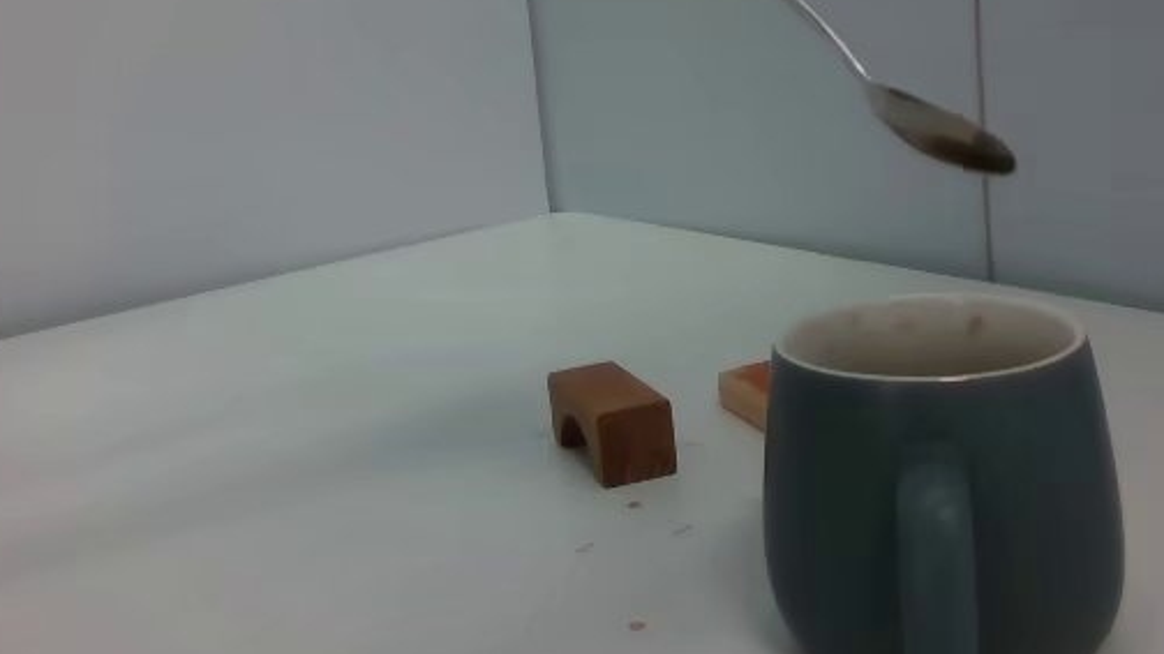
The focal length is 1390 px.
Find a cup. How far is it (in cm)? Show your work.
Position in the image: (948, 537)
Endpoints: (764, 520), (1117, 493)
Size in pixels = √((1117 - 764)² + (520 - 493)²) = 354 px
Actual size ≈ 8.7 cm
Depth = focal length · actual size / size in pixels = 1390 · 8.7 / 354 = 34.2 cm
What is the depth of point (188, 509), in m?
0.546
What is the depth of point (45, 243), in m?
0.880
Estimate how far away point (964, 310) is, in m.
0.391
